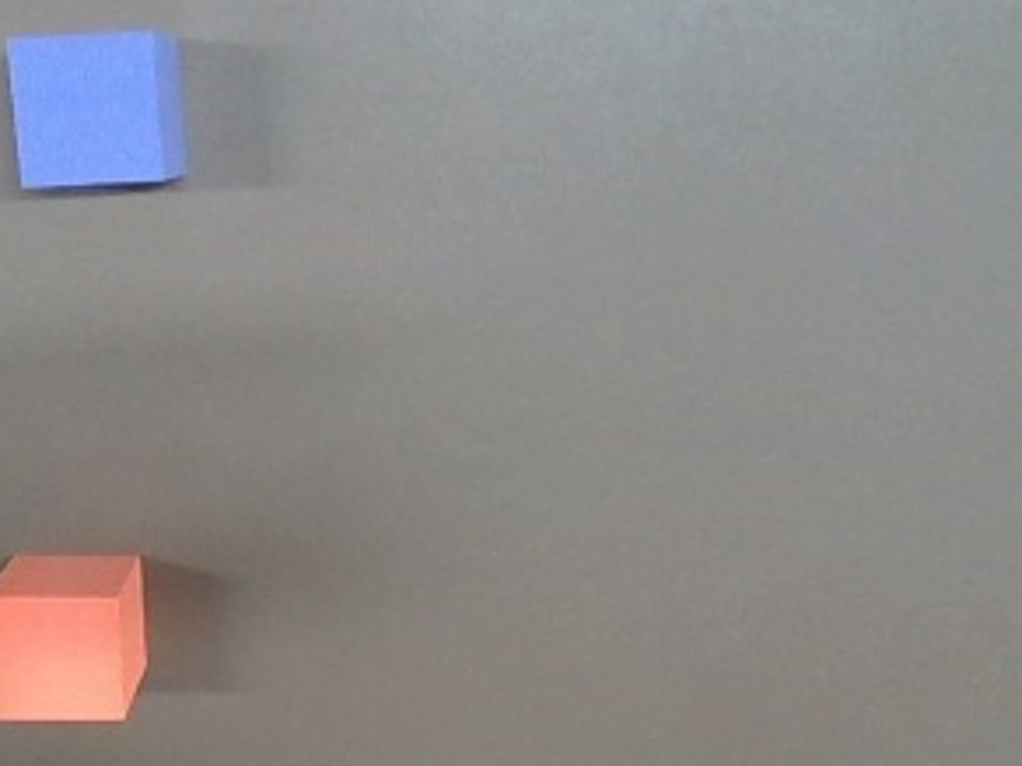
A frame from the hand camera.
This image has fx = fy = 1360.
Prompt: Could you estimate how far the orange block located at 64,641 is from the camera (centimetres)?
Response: Maybe 60.9 cm.

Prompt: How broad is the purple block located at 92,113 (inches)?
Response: 2.7 in, roughly.

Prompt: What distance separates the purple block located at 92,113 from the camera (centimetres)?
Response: Estimated at 54.8 cm.

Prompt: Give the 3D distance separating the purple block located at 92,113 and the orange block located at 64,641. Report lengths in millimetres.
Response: ~232 mm

